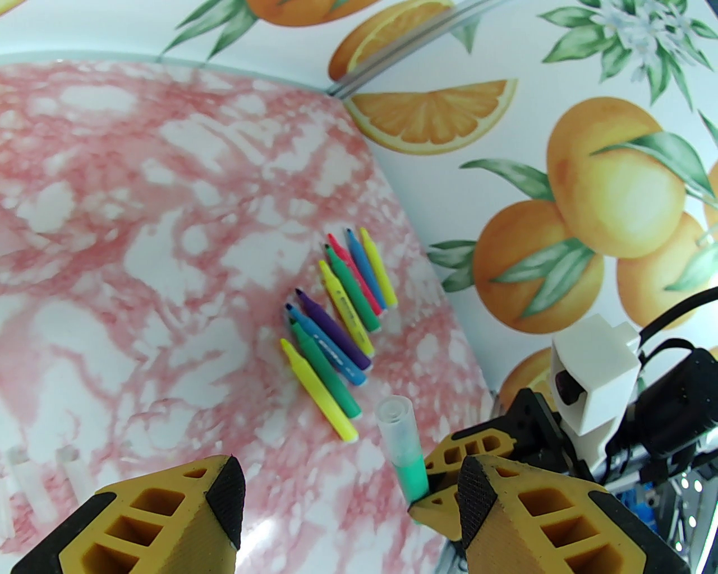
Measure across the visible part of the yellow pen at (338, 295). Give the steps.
Actual span ≈ 12.1 cm
Opposite edges: (320, 260), (370, 356)
Span in pixels = √((370 - 320)² + (356 - 260)²) = 108 px
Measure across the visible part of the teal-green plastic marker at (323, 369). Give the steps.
Actual span ≈ 11.6 cm
Opposite edges: (290, 320), (356, 417)
Span in pixels = √((356 - 290)² + (417 - 320)²) = 117 px
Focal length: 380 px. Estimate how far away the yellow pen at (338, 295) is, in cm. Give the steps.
Distance = focal length × actual span / span in pixels = 380 × 12.1 / 108 = 42.6 cm
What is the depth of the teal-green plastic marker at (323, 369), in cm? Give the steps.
Distance = focal length × actual span / span in pixels = 380 × 11.6 / 117 = 37.7 cm
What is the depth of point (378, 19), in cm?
51.2
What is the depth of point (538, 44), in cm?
51.7
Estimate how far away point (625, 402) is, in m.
0.14
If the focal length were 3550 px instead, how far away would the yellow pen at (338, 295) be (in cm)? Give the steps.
Distance = focal length × actual span / span in pixels = 3550 × 12.1 / 108 = 397.7 cm
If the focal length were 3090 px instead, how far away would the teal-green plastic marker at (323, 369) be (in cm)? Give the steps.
Distance = focal length × actual span / span in pixels = 3090 × 11.6 / 117 = 306.4 cm
